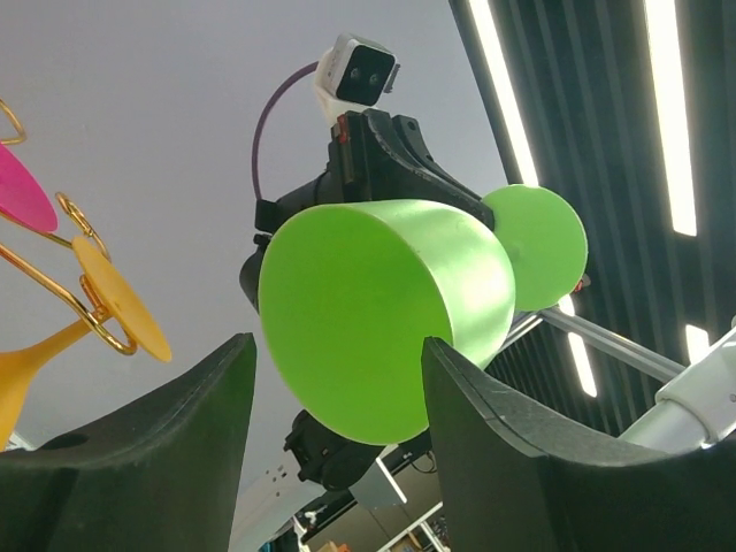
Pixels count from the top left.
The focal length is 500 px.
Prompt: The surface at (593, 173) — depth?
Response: 271.5 centimetres

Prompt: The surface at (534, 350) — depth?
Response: 435.2 centimetres

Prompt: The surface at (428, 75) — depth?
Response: 88.3 centimetres

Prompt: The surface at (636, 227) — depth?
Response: 271.2 centimetres

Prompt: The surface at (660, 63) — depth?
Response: 195.1 centimetres

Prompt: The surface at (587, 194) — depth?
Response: 286.8 centimetres

